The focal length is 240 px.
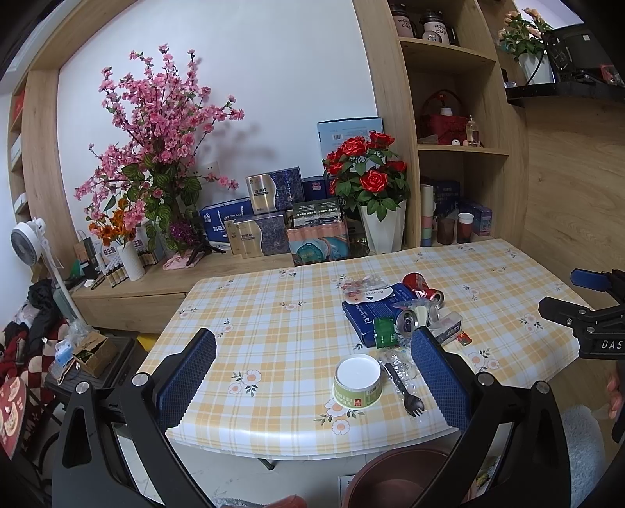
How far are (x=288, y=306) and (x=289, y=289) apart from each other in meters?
0.08

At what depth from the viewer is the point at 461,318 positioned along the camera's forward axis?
372 millimetres

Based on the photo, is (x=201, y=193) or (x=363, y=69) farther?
(x=201, y=193)

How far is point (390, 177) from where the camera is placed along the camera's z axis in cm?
72.7

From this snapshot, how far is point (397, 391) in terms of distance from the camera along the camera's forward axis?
332 millimetres

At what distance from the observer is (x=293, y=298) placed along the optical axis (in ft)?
2.06

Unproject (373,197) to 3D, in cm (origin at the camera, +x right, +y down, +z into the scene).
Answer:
(19.0, -18.8, 69.5)

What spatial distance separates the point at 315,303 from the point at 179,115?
2.808ft

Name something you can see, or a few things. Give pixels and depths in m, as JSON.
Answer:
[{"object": "bench", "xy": [273, 312], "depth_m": 0.582}]

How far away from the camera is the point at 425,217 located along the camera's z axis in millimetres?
762

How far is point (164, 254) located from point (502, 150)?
164.5 centimetres

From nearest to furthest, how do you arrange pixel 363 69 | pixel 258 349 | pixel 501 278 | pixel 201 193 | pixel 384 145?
pixel 258 349, pixel 501 278, pixel 384 145, pixel 363 69, pixel 201 193

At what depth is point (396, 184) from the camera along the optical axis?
71.2 cm

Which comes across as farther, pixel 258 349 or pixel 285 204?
pixel 285 204

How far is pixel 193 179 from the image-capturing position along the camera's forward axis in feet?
3.11

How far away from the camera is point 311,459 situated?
0.893 ft

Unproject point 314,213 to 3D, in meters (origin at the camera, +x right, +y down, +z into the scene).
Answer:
(0.014, -0.171, 0.890)

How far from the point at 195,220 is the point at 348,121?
80.2 centimetres
